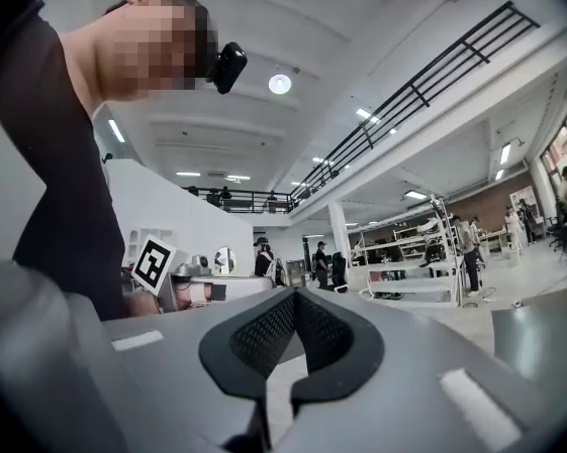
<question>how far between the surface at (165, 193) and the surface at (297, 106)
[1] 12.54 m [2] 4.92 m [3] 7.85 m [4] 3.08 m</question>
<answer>2</answer>
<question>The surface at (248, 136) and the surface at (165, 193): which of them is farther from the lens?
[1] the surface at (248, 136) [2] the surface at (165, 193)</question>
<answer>1</answer>
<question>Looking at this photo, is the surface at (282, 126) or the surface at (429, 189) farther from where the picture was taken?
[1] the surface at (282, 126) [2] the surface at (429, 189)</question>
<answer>1</answer>
